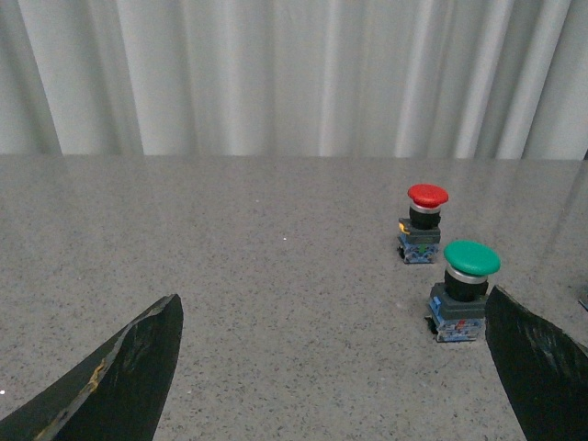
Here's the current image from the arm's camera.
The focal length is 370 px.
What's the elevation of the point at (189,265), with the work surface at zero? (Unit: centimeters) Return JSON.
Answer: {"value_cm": 0.0}
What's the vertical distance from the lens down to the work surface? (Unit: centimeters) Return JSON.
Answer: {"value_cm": 22.0}
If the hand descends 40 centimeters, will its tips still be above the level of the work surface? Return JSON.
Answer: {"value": false}
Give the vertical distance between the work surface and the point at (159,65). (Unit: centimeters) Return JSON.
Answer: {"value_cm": 15.0}
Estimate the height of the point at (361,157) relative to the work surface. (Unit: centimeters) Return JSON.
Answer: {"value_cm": 0.0}
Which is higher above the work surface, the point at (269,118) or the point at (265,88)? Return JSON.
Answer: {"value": "point at (265,88)"}
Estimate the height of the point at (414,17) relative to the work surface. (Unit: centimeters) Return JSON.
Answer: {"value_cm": 22.3}
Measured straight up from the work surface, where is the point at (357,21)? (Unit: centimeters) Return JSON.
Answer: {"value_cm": 21.6}
